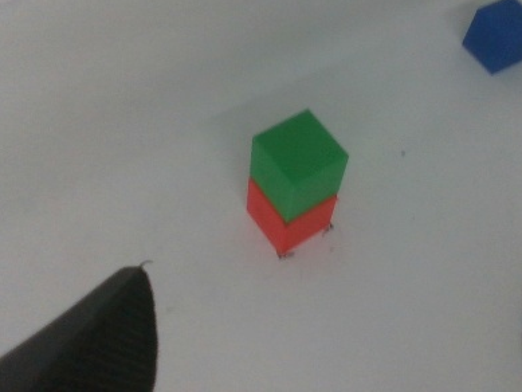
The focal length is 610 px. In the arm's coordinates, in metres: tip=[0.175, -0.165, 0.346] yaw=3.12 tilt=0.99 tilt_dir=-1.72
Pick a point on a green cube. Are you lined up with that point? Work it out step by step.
Green cube: pixel (299, 157)
Spot straight below the gripper: below the picture
Offset right in the picture ≈ 0.025 m
Offset up in the picture ≈ 0.195 m
Picture right, in the arm's axes = (cos(yaw), sin(yaw)) = (cos(3.12), sin(3.12)) = (-1.000, 0.022)
Picture up, in the arm's axes = (-sin(yaw), cos(yaw)) = (-0.022, -1.000)
Move = offset right × picture right + offset up × picture up = 0.025 × (-1.000, 0.022) + 0.195 × (-0.022, -1.000) = (-0.029, -0.194) m
Target = tip + move = (0.175, -0.165) + (-0.029, -0.194) = (0.146, -0.359) m
Distance to move = √((-0.029)² + (-0.194)²) = 0.196 m
Lined up (within 0.02 m)? 0.196 ≥ 0.02, so no
